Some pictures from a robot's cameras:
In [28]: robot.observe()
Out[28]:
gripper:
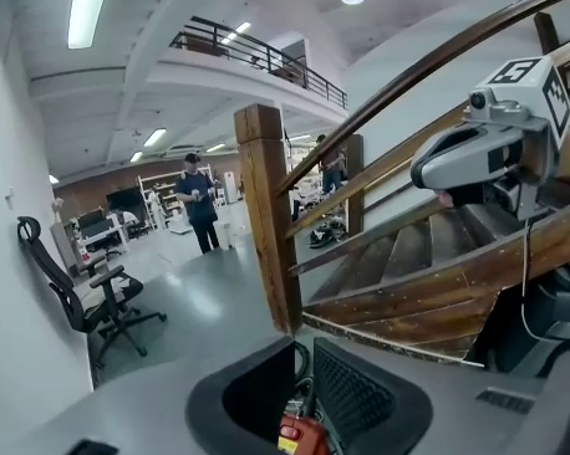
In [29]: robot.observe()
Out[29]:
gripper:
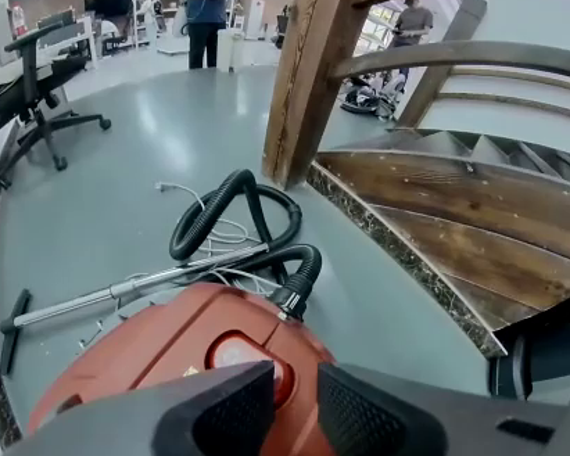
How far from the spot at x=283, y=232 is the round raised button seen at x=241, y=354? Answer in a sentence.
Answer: Measured point to point, the round raised button seen at x=241, y=354 and the spot at x=283, y=232 are 0.64 m apart.
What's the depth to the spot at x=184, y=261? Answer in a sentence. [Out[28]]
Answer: The camera sees the spot at x=184, y=261 at a depth of 2.82 m.
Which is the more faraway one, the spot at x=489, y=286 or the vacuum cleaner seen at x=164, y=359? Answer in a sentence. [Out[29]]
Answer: In terms of distance to the camera, between the spot at x=489, y=286 and the vacuum cleaner seen at x=164, y=359 the larger belongs to the spot at x=489, y=286.
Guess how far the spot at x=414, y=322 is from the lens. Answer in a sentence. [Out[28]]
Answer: Looking through the camera, the spot at x=414, y=322 is about 0.69 m away.
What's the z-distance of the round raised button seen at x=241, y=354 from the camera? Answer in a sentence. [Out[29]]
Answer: The distance from the camera to the round raised button seen at x=241, y=354 is 0.11 m.
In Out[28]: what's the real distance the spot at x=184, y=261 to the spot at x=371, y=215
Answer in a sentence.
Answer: As the crow flies, the spot at x=184, y=261 to the spot at x=371, y=215 is 2.80 m.
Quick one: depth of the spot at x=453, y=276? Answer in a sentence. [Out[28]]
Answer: The distance from the camera to the spot at x=453, y=276 comes out to 0.55 m.
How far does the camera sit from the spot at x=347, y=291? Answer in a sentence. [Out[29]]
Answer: The spot at x=347, y=291 lies at roughly 0.64 m from the camera.
